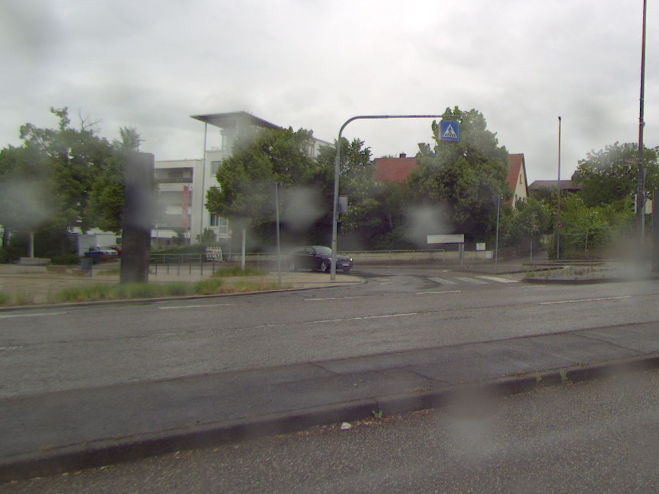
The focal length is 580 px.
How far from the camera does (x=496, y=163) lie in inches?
1664

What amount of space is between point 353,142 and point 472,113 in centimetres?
2537

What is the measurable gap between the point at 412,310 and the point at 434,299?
165cm

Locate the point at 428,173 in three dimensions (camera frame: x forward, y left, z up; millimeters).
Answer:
(41993, -7363, 5212)

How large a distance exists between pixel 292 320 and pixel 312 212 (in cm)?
3980

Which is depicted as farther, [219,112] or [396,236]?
[219,112]

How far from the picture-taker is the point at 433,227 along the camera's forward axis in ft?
151

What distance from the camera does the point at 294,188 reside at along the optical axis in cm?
4988

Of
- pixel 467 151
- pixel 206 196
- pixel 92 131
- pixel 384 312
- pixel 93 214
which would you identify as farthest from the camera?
pixel 92 131

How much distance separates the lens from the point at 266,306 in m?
10.8

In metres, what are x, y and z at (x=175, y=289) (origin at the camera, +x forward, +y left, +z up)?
(14.11, 3.53, -0.95)

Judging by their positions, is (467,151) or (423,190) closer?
(467,151)

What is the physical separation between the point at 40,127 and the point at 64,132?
7.73 feet

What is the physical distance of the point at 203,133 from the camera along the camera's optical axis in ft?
234

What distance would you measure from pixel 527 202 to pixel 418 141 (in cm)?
1161

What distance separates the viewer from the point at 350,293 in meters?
13.5

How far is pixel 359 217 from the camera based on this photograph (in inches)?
1881

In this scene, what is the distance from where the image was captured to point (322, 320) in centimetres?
922

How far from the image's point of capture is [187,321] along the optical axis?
9.29m

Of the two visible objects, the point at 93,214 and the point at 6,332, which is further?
the point at 93,214

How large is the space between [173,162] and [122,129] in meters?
49.4

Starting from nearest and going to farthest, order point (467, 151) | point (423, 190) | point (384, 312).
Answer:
1. point (384, 312)
2. point (467, 151)
3. point (423, 190)

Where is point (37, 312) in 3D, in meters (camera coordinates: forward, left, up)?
(10.64, 4.91, -1.05)
